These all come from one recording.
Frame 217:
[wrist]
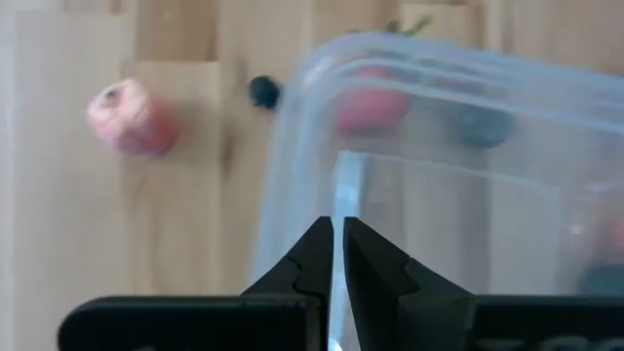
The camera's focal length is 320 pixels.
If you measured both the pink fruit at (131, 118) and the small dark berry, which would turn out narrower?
the small dark berry
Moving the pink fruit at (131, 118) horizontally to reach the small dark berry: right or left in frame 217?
right
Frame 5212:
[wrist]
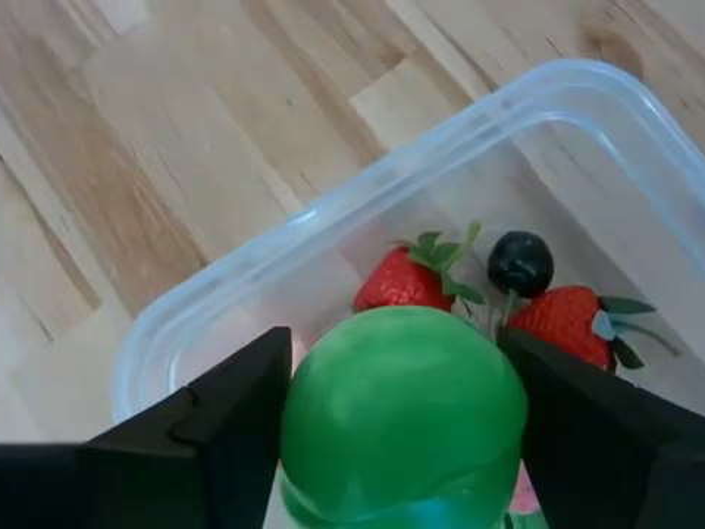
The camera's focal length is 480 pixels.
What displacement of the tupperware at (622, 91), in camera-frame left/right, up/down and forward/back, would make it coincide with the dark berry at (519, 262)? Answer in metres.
0.056 m to the left; 0.074 m down; 0.033 m back
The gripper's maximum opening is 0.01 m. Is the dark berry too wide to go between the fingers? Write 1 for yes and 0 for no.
1
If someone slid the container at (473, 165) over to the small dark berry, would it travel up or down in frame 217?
up
